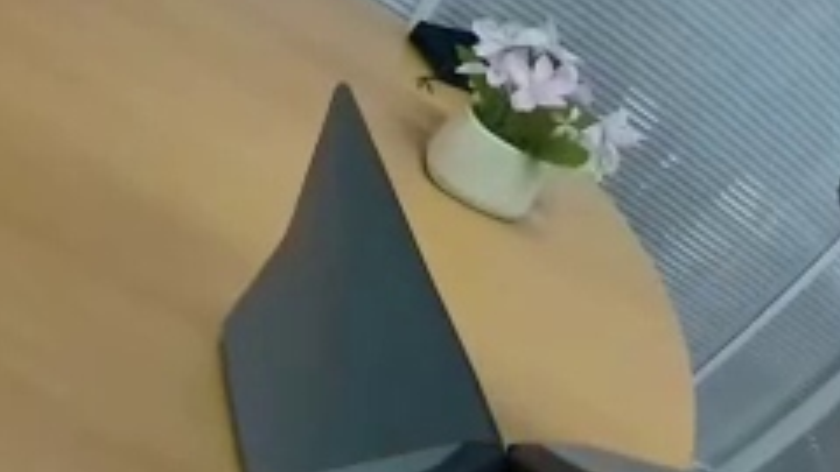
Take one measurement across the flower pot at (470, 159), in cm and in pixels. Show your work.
True size ≈ 11.8 cm
Opposite edges: (436, 136), (530, 204)
Apparent size = √((530 - 436)² + (204 - 136)²) = 116 px
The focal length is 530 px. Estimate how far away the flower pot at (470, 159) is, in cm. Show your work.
Distance from the camera = focal length · true size / apparent size = 530 · 11.8 / 116 = 53.9 cm
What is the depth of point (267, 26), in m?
0.598
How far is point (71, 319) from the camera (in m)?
0.210
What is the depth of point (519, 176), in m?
0.529
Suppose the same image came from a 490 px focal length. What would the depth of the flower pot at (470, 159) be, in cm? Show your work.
Distance from the camera = focal length · true size / apparent size = 490 · 11.8 / 116 = 49.8 cm
